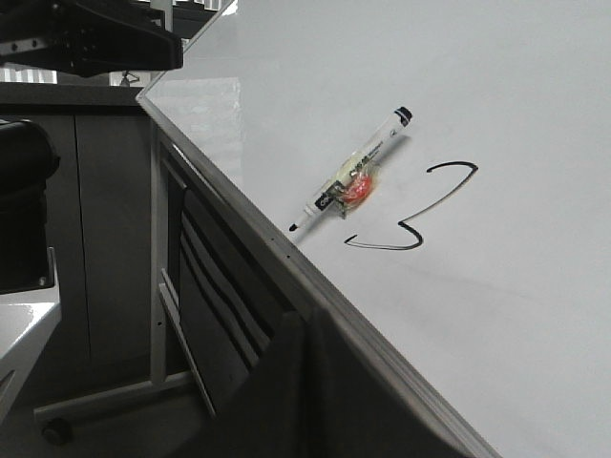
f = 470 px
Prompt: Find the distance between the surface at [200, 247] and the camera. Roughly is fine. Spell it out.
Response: seven hundred twenty-four millimetres

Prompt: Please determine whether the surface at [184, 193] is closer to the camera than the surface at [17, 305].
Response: no

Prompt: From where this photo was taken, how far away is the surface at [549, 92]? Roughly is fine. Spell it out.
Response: three hundred thirty-four millimetres

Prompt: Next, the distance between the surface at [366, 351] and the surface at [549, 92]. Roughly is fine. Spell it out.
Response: two hundred twenty-three millimetres

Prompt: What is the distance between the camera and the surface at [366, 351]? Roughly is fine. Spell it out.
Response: three hundred millimetres

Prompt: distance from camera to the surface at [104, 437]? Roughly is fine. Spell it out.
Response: one thousand two hundred seventeen millimetres

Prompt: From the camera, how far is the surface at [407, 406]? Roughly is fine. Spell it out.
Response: two hundred sixty-six millimetres

